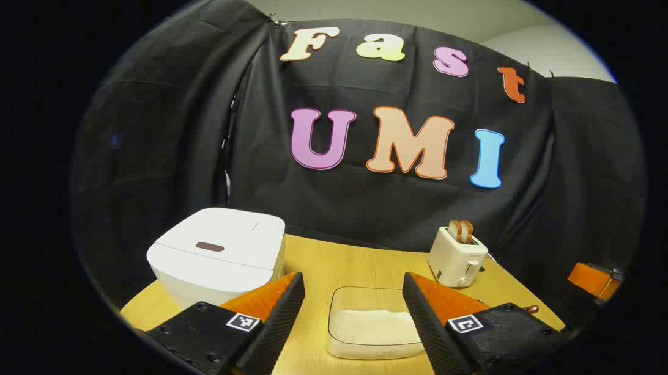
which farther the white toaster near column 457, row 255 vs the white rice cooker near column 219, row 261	The white toaster
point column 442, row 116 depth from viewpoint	636mm
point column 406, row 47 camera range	610mm
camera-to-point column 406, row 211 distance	745mm
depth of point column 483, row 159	618mm
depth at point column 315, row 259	586mm
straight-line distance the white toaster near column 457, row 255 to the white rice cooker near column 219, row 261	537mm
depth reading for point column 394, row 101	665mm
